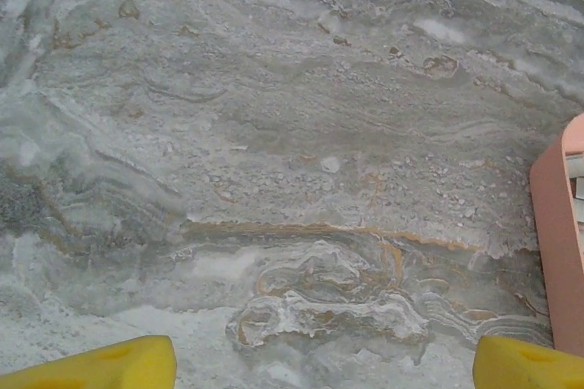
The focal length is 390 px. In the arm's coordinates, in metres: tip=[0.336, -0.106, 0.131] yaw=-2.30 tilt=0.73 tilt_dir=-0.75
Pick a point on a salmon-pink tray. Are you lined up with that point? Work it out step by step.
Salmon-pink tray: at (569, 270)
Where the gripper would land, going straight down: (321, 340)
Offset right in the image ≈ 0.116 m
Offset up in the image ≈ 0.032 m
Image right, in the arm's axes = (cos(yaw), sin(yaw)) = (cos(-2.30), sin(-2.30)) = (-0.666, -0.746)
Image up, in the arm's axes = (-sin(yaw), cos(yaw)) = (0.746, -0.666)
Move = offset right × image right + offset up × image up = 0.116 × (-0.666, -0.746) + 0.032 × (0.746, -0.666) = (-0.053, -0.108) m
New position = tip + move = (0.336, -0.106) + (-0.053, -0.108) = (0.283, -0.214) m
Distance to move = √((-0.053)² + (-0.108)²) = 0.120 m
Lined up (within 0.02 m)? 0.120 ≥ 0.02, so no
